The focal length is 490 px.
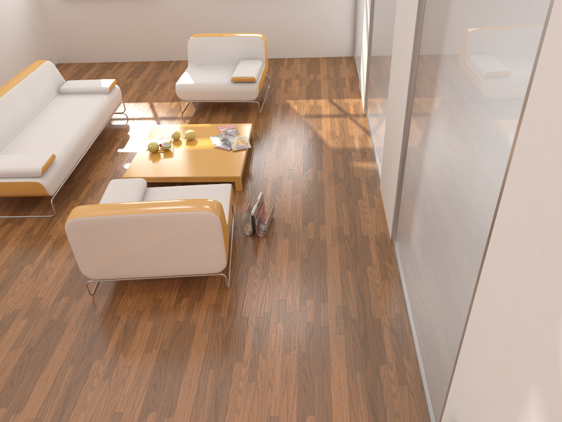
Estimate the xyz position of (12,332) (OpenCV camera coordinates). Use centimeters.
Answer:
(-163, 74, 296)

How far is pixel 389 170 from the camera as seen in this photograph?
3.55 meters

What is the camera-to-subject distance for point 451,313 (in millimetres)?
2031

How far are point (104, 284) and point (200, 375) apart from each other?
1.04 metres

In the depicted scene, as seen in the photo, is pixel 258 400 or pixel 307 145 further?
pixel 307 145

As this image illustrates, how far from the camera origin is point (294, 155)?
459cm

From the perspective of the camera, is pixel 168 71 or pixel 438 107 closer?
pixel 438 107

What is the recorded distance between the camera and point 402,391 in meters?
2.52

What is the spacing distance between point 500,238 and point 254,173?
3.06 metres

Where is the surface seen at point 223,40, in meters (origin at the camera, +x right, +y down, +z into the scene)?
(-0.66, -1.95, 5.57)

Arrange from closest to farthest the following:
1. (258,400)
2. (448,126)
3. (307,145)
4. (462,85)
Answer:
(462,85) → (448,126) → (258,400) → (307,145)

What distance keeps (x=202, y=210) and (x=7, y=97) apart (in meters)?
2.78

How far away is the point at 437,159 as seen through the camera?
226cm

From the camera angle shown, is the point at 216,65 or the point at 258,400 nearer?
the point at 258,400

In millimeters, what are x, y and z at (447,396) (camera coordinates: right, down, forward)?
(705, 787, 2061)

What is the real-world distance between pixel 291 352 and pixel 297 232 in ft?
3.58

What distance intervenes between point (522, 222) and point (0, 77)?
621 cm

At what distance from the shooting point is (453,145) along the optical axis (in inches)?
79.1

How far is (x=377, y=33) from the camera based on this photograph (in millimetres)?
4333

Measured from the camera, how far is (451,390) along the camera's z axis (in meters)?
1.97

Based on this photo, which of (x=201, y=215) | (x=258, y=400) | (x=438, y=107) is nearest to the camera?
(x=438, y=107)

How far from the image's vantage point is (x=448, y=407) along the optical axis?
201 cm

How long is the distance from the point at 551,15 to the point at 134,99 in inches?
212
